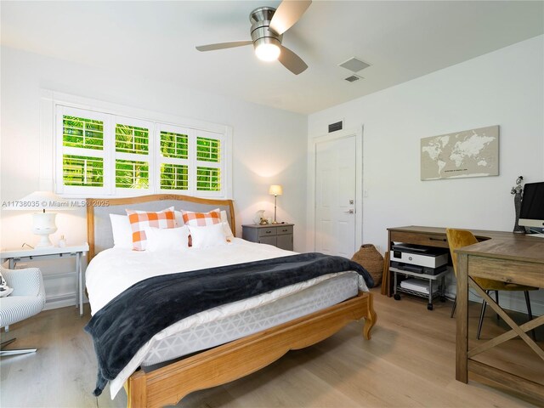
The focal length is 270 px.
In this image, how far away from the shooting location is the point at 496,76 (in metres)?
2.93

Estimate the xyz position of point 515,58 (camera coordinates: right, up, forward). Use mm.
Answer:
(2507, 1500, 2803)

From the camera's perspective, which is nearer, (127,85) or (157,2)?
(157,2)

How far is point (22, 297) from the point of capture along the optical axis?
6.74 ft

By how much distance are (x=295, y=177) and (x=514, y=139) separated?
3.03m

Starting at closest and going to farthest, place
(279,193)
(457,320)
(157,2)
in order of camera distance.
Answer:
(457,320), (157,2), (279,193)

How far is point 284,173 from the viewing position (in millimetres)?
4867

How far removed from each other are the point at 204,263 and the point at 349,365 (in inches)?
52.2

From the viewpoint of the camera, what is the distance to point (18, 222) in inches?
110

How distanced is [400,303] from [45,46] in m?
4.68

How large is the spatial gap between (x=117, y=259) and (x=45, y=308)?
4.52 ft

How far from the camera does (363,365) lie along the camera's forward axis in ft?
6.28

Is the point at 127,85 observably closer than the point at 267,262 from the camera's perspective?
No

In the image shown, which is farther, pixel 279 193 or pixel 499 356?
pixel 279 193

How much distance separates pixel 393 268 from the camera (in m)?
3.27

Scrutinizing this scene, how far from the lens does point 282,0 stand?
1.98 metres

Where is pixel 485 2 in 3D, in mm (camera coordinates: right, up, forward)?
(1714, 1619, 2184)

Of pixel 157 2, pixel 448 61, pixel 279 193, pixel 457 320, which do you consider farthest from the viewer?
pixel 279 193

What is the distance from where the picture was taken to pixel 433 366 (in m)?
1.90

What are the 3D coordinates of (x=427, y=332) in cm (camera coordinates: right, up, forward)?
(138, -114, 240)

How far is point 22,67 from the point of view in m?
2.83

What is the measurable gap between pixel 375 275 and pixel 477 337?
4.69ft

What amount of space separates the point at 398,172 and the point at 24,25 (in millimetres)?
4379
